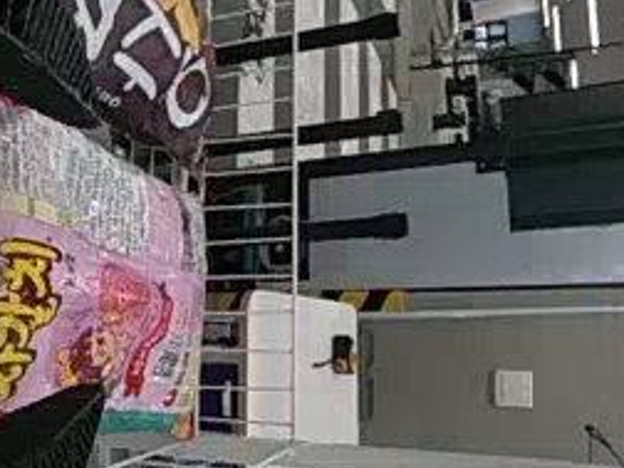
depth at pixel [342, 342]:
1.146m.
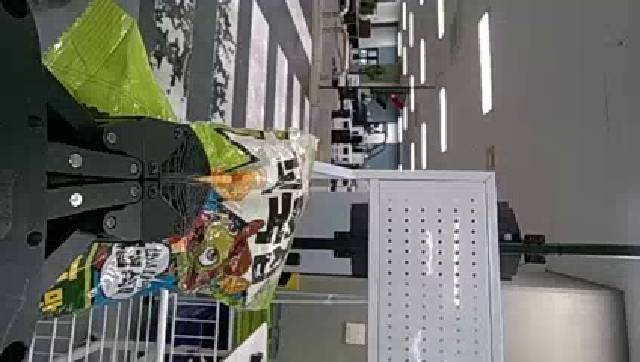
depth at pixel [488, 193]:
0.528m.
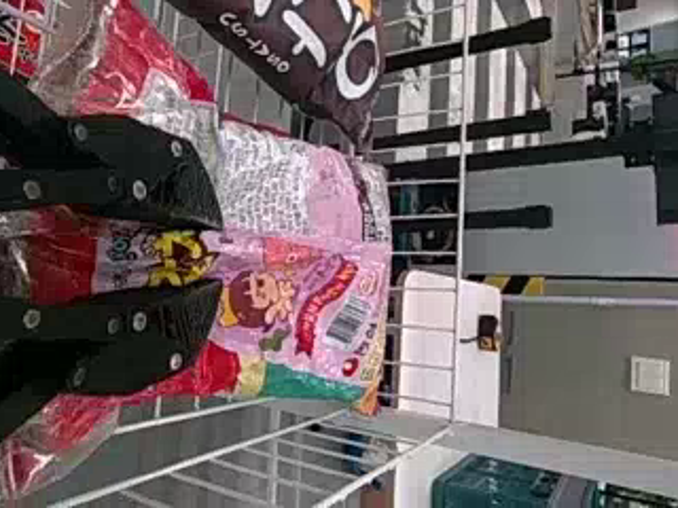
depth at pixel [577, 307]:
1.712m.
